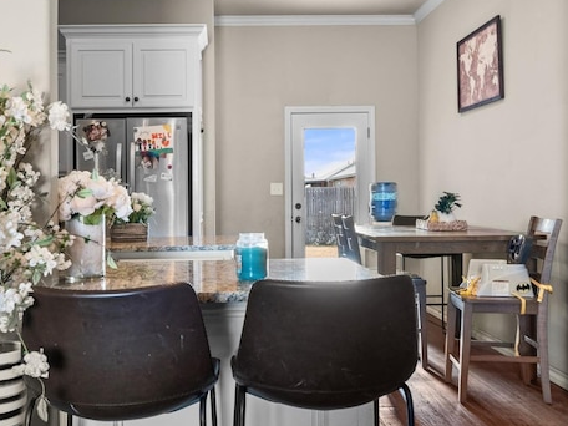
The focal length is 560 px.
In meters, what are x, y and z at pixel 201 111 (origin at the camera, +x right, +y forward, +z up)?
(-0.70, 4.67, 0.85)

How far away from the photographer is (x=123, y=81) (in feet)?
14.3

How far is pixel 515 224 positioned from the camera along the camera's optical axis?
3861mm

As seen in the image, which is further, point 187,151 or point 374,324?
point 187,151

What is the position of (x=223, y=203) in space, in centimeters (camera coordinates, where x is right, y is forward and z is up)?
(-61, 565, 10)

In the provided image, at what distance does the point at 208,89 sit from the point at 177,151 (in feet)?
3.08

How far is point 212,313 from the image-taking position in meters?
1.70

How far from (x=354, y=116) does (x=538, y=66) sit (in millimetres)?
2348

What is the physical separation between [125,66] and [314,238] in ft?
8.22

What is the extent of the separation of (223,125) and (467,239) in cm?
302

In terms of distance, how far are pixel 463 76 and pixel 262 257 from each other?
3.56 meters

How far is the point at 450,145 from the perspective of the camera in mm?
4979

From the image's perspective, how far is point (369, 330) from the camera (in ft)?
4.28

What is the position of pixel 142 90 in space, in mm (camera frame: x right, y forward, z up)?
(-1117, 4358, 969)

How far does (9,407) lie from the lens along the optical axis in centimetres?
133

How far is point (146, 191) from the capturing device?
4.23 meters

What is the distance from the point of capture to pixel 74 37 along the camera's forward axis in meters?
4.33

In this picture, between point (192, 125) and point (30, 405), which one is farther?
point (192, 125)

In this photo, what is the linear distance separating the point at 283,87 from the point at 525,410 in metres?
3.82

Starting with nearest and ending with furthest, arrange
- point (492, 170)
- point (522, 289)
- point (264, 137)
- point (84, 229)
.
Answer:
point (84, 229), point (522, 289), point (492, 170), point (264, 137)

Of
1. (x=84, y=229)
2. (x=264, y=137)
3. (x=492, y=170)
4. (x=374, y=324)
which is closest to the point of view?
(x=374, y=324)

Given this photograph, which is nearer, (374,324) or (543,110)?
(374,324)

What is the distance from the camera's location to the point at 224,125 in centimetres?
565
